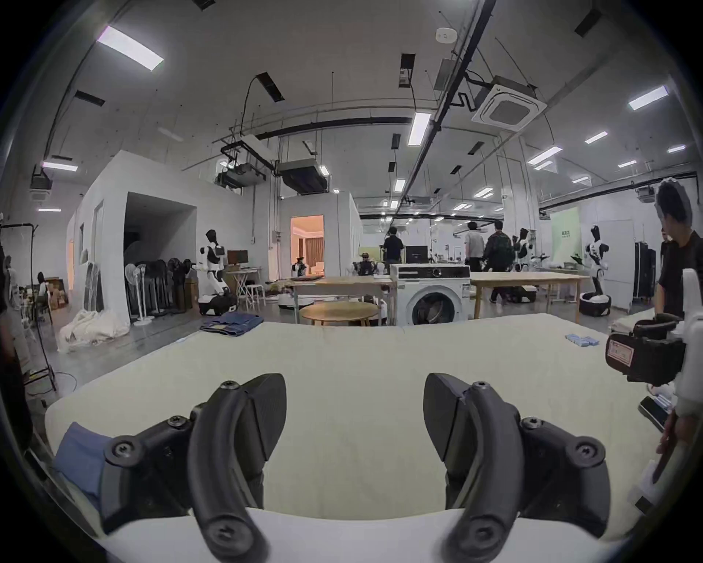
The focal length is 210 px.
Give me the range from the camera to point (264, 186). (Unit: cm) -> 562.7
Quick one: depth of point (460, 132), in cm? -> 514.9
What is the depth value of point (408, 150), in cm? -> 685.3
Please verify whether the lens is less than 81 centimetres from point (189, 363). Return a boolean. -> True
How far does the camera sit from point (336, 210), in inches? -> 247.8
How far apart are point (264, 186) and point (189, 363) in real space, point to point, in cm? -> 640.2
